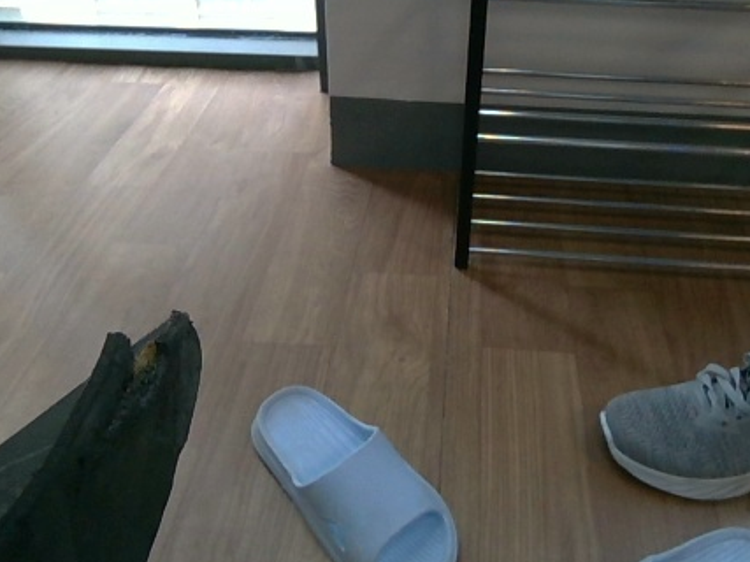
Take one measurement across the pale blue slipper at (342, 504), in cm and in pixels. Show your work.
Real span ≈ 9.4 cm
Opposite edges: (310, 530), (401, 457)
Apparent span = sqrt((401 - 310)^2 + (530 - 457)^2) = 117 px
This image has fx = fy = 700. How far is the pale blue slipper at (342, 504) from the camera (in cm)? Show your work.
Distance = focal length * real span / apparent span = 700 * 9.4 / 117 = 56.2 cm
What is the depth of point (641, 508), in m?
0.619
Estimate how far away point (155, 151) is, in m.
1.152
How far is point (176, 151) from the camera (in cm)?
115.0
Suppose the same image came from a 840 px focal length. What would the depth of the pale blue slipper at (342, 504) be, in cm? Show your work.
Distance = focal length * real span / apparent span = 840 * 9.4 / 117 = 67.5 cm
